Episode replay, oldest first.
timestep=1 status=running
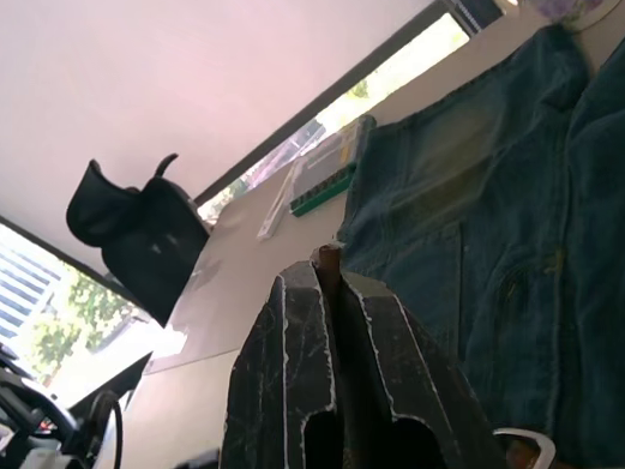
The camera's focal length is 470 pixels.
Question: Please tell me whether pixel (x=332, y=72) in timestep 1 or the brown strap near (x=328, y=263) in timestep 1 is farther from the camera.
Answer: That's pixel (x=332, y=72) in timestep 1.

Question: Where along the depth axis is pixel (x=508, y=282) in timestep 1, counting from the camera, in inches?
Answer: 12.5in, roughly.

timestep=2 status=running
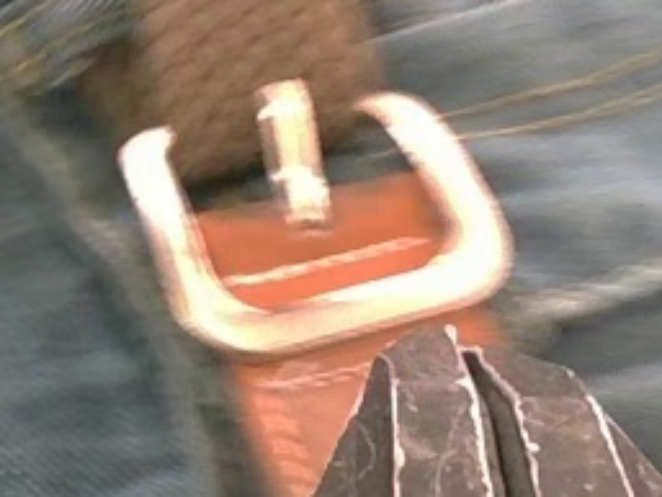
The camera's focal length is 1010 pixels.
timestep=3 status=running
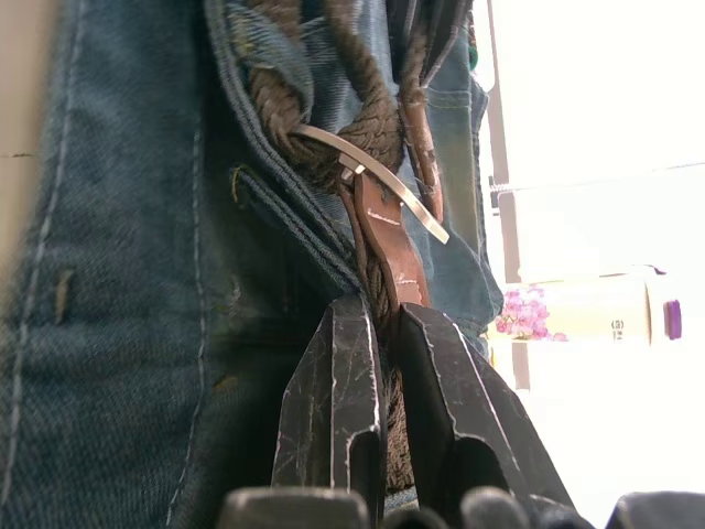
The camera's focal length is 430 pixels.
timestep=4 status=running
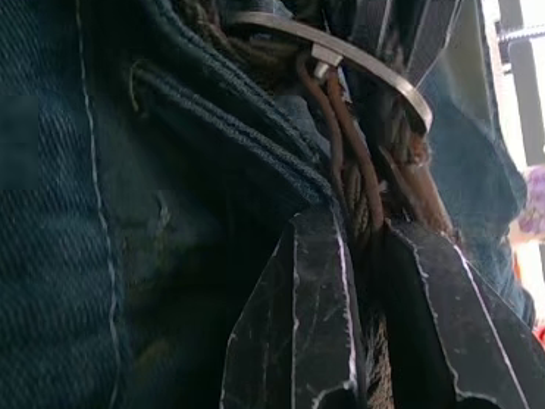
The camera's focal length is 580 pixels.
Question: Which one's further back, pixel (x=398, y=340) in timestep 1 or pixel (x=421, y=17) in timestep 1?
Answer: I'd go with pixel (x=421, y=17) in timestep 1.

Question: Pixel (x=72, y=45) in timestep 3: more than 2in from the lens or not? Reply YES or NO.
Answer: YES

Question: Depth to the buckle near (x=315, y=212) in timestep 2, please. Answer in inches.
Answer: I'd say 5.3in.

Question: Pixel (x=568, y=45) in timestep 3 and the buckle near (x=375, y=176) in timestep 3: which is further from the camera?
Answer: Pixel (x=568, y=45) in timestep 3 is further away.

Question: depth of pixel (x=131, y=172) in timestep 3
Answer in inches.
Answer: 3.3in, roughly.

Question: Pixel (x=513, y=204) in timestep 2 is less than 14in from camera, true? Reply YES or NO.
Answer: YES

